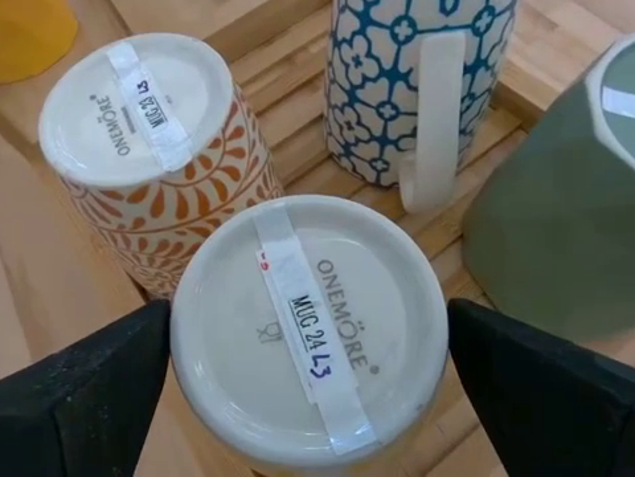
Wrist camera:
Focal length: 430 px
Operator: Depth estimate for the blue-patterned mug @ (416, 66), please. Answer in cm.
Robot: 17.1
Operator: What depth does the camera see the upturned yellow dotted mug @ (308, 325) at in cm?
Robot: 10.0
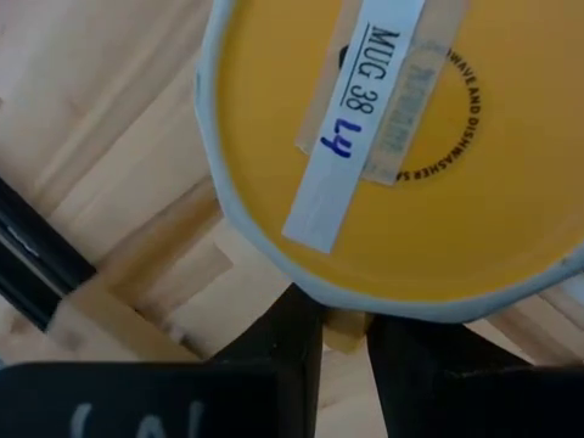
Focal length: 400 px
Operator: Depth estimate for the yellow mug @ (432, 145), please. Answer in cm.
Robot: 5.5
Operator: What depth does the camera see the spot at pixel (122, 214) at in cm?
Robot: 28.2
